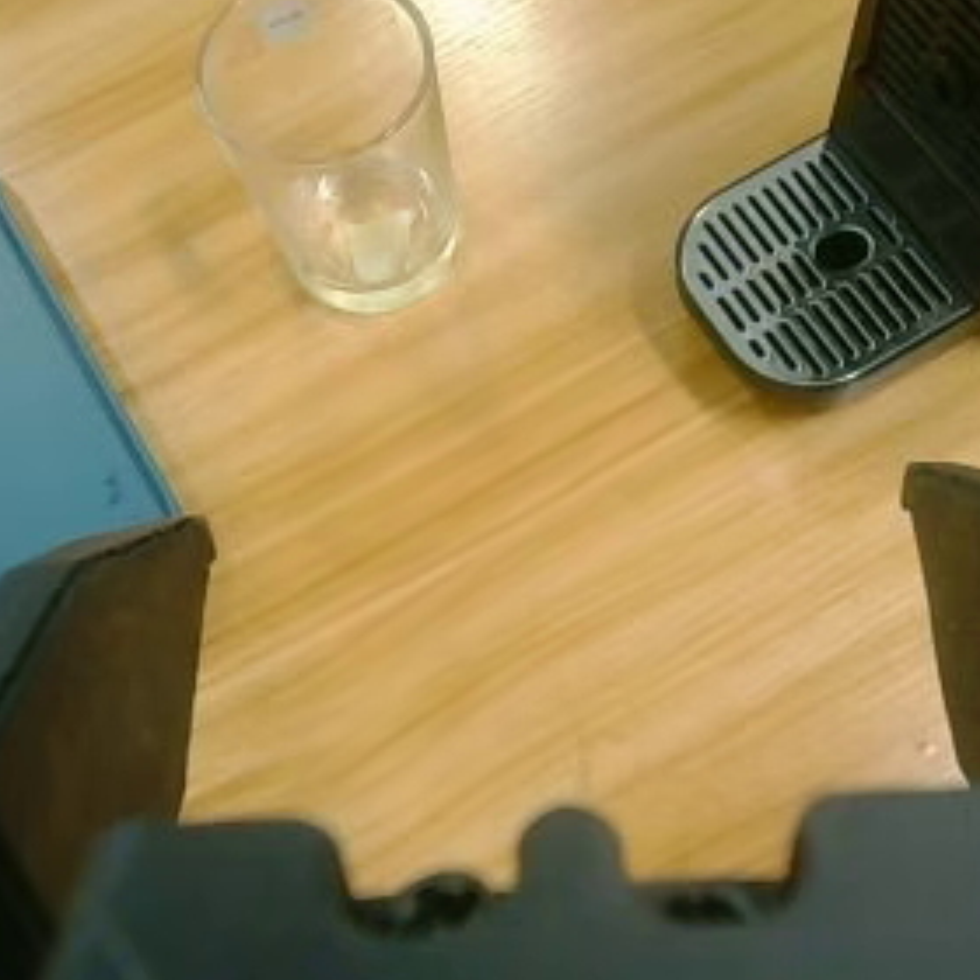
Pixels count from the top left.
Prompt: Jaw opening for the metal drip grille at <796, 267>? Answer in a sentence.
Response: A gripper closing on the metal drip grille at <796, 267> needs an opening of about 7.2 centimeters.

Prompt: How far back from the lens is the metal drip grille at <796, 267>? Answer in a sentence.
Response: The metal drip grille at <796, 267> has a depth from the camera of 34.5 centimeters.

